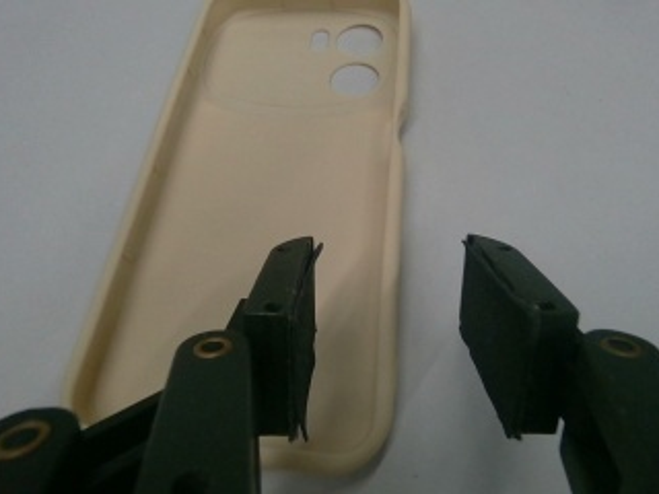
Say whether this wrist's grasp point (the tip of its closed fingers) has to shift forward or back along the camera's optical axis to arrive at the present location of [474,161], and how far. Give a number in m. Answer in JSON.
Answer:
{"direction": "forward", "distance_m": 0.031}

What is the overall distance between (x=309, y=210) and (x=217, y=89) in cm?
6.6

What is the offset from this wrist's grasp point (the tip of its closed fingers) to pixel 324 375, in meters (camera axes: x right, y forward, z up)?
(-0.015, 0.004, -0.026)

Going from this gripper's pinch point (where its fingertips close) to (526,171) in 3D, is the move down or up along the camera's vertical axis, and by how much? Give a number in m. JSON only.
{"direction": "up", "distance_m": 0.032}

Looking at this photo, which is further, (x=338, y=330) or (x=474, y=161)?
(x=474, y=161)

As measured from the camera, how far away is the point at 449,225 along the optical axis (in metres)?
0.13

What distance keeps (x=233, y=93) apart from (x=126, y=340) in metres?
0.09

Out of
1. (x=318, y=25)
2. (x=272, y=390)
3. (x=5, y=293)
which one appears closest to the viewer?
(x=272, y=390)

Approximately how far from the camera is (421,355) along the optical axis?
118 millimetres

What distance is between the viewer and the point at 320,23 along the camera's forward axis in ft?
0.59

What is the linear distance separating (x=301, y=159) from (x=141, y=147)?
58 mm

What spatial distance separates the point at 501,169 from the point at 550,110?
0.03m

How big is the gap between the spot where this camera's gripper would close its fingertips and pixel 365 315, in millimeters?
16

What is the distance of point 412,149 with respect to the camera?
0.15m

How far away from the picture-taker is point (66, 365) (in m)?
0.12

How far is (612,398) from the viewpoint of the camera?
0.06 meters

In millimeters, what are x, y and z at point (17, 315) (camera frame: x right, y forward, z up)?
(-91, 133, -20)

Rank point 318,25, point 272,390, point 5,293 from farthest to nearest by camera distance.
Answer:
point 318,25 > point 5,293 > point 272,390

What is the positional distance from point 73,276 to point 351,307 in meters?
0.09

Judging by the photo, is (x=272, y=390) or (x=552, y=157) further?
(x=552, y=157)

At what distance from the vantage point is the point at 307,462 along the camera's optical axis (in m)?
0.10

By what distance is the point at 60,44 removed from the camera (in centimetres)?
18.7

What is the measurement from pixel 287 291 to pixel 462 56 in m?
0.13

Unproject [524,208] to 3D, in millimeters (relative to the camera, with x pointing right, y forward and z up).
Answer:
(60, 135, 12)

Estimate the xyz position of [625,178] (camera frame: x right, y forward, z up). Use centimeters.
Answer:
(9.3, 13.7, 2.2)

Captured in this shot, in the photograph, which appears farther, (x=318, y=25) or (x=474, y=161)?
(x=318, y=25)

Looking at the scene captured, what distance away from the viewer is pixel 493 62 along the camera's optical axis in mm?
163
